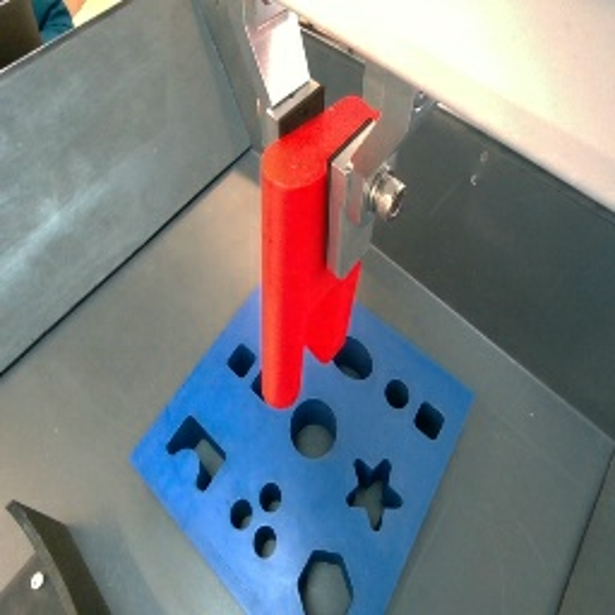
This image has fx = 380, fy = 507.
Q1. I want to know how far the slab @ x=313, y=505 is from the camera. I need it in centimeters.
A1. 30.9

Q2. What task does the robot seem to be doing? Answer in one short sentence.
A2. It seems to be fitting a shaped peg into a matching hole.

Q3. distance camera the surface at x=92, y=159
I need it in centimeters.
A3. 45.9

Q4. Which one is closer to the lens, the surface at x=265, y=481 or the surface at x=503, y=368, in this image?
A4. surface at x=265, y=481

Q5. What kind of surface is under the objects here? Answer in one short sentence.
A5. They are in a grey bin or tray with a smooth, flat floor and raised walls.

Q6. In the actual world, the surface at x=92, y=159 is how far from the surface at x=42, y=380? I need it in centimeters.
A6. 20.6

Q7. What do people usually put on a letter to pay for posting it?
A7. A postage stamp

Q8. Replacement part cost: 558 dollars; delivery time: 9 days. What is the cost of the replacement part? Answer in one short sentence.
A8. The replacement part costs 558 dollars.

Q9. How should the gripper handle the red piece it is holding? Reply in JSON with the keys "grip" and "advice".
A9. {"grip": "firm, on both sides near the top", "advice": "Keep it upright and lower it slowly so it doesn't tilt or jam."}

